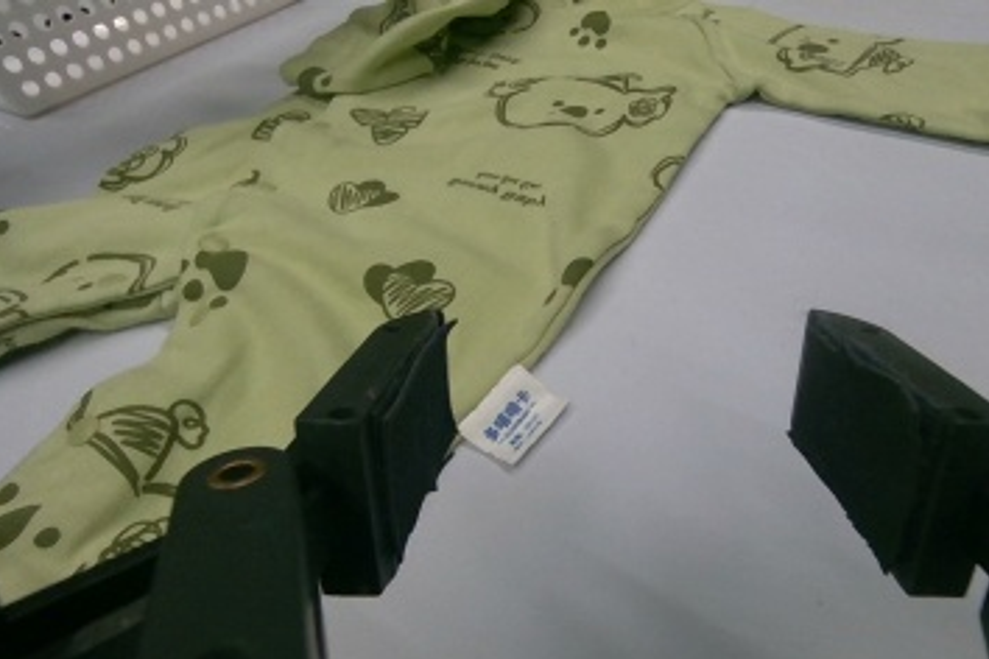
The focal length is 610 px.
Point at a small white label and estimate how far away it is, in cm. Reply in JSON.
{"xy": [515, 414], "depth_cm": 16.7}
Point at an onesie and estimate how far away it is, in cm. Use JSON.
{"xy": [403, 210], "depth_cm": 24.7}
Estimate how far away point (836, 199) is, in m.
0.22
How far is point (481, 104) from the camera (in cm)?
31.0
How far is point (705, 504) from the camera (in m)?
0.14
